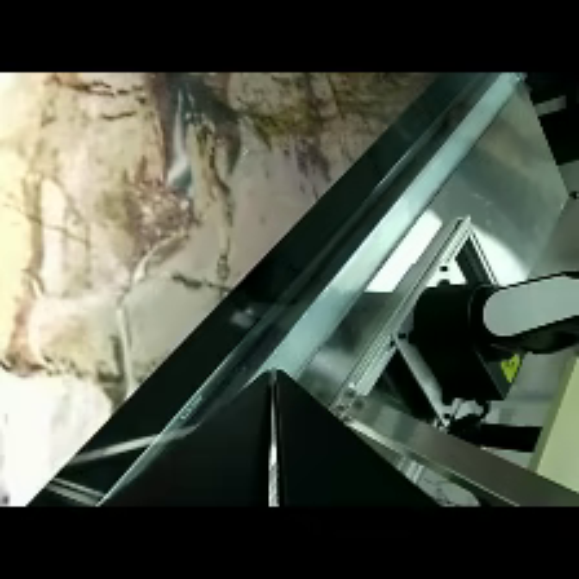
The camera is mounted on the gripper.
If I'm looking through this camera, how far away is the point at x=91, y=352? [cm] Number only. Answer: 46.7
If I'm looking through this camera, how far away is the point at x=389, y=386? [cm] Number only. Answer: 72.8
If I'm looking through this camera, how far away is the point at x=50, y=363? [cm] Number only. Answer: 44.4
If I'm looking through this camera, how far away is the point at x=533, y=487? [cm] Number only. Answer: 44.1
